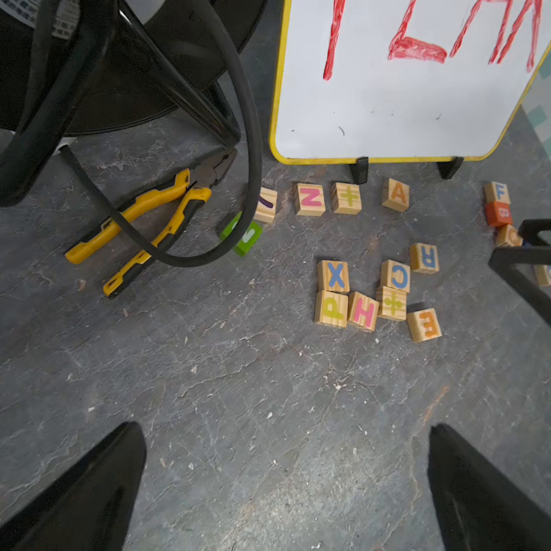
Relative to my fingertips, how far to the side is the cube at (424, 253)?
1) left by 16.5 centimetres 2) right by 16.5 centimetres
2
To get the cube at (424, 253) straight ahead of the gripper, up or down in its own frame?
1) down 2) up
1
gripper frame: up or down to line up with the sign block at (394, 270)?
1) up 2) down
2
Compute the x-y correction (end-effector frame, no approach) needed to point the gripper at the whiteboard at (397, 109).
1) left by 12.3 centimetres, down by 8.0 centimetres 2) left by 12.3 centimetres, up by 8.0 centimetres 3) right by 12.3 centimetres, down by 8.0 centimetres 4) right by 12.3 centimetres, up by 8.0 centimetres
4
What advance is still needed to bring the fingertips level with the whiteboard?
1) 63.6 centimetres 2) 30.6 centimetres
2
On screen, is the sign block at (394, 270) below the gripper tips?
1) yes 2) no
2
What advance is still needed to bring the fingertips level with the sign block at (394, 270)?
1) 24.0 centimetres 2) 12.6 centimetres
1
